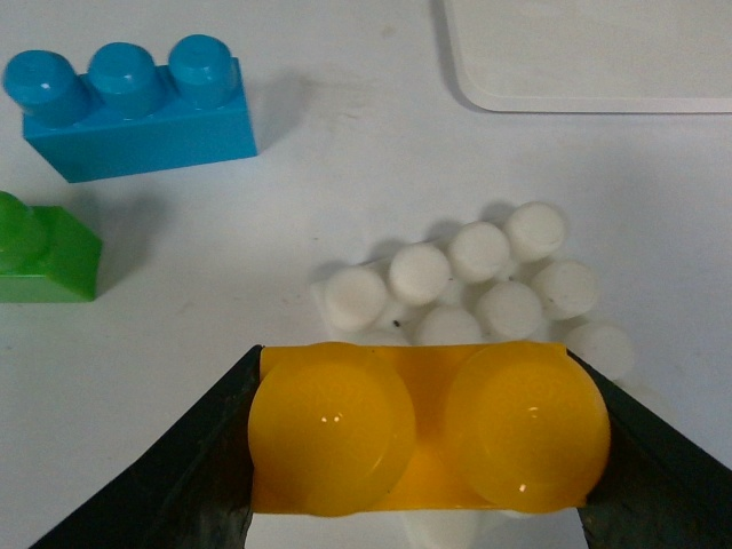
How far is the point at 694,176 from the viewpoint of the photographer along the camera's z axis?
0.270 m

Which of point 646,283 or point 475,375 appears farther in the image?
point 646,283

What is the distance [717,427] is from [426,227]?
17.2 cm

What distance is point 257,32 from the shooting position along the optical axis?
0.882 ft

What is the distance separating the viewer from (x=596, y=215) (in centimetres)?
25.2

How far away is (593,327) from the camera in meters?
0.204

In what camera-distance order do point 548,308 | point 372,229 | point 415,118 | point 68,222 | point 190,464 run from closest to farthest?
point 190,464
point 68,222
point 548,308
point 372,229
point 415,118

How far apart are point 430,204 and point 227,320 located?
0.119 m

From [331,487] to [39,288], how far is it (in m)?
0.173

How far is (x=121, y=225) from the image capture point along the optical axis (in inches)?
8.65

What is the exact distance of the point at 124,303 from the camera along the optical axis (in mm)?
207

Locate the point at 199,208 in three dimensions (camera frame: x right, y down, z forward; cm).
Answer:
(-8.3, -3.6, 22.8)

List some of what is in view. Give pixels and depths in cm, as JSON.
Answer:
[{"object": "blue three-stud brick", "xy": [132, 109], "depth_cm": 19.1}, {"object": "green brick", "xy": [46, 253], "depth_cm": 17.4}]

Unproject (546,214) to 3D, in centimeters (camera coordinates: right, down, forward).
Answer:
(8.7, -3.2, 21.9)

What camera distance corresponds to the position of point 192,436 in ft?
0.232

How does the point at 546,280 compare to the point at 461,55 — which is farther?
the point at 461,55

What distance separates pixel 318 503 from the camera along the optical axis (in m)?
0.070

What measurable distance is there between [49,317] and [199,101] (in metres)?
0.116
